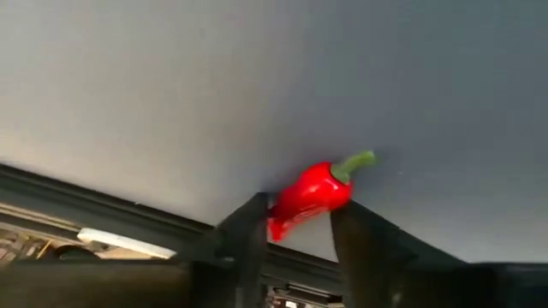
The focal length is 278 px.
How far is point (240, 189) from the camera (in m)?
0.12
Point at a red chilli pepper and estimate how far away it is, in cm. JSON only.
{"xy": [313, 192], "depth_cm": 9.6}
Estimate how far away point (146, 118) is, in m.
0.09
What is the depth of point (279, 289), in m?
0.17
